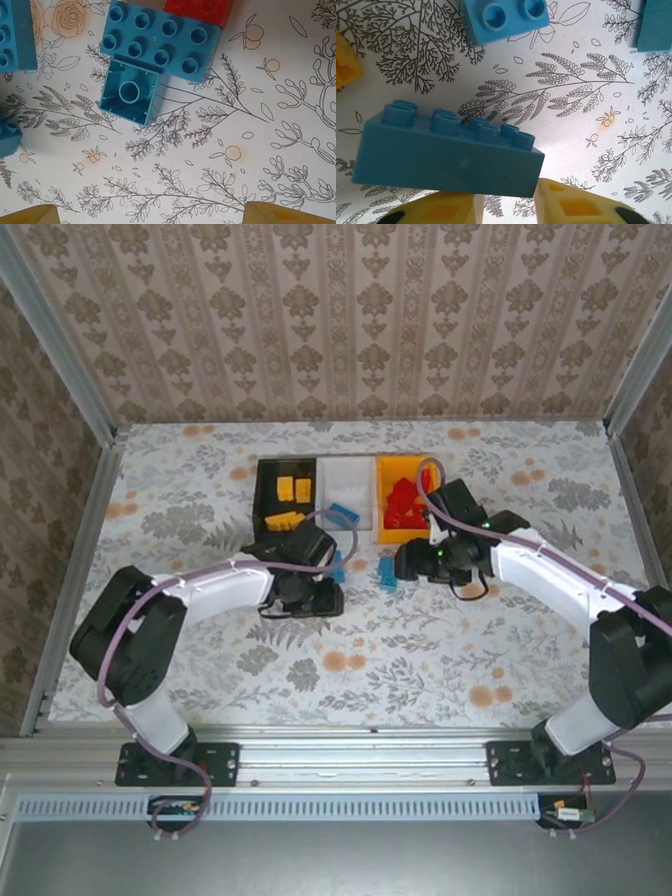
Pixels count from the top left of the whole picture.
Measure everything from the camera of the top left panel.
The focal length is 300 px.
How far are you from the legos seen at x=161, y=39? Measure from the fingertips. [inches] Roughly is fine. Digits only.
4
